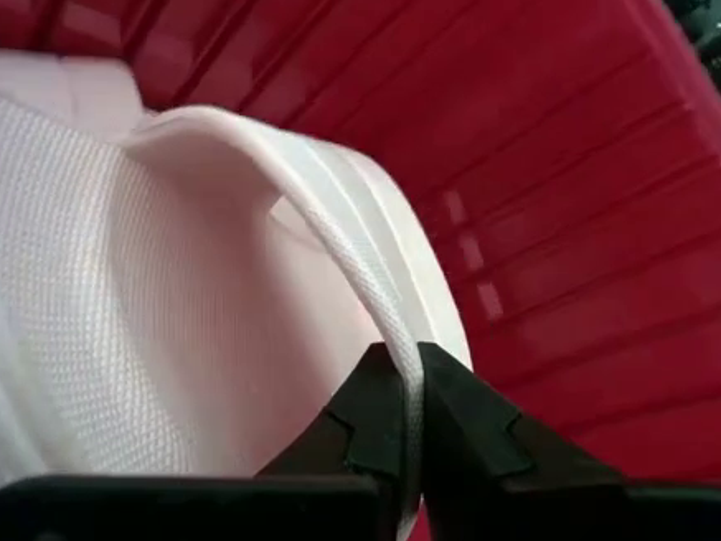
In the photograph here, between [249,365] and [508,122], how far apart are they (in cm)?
22.9

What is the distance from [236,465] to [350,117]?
0.734 ft

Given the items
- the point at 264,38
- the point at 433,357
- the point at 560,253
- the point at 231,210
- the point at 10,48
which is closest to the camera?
the point at 433,357

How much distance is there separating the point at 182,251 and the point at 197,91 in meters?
0.14

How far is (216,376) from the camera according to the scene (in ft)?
0.47

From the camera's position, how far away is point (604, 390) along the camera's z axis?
273 mm

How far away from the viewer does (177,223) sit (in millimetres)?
141

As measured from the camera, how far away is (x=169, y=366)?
0.446 feet

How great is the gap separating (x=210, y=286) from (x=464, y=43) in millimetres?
203

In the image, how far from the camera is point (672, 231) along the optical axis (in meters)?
0.26

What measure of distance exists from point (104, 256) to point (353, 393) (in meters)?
0.08

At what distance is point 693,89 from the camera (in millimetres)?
257

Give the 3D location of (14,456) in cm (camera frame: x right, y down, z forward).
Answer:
(-5.6, 3.0, 8.4)

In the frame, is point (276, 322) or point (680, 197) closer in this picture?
point (276, 322)

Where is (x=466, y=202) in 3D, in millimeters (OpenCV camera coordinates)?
(64, -42, 331)

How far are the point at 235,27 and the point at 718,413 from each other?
0.886ft

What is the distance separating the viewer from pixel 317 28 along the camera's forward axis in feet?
0.79

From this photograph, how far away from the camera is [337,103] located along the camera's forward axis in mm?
294

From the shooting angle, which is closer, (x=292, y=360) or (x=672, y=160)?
(x=292, y=360)

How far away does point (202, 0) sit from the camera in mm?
209

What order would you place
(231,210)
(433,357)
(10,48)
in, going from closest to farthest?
1. (433,357)
2. (231,210)
3. (10,48)

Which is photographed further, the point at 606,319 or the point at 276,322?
the point at 606,319

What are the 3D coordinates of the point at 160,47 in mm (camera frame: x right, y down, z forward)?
(-85, -95, 223)
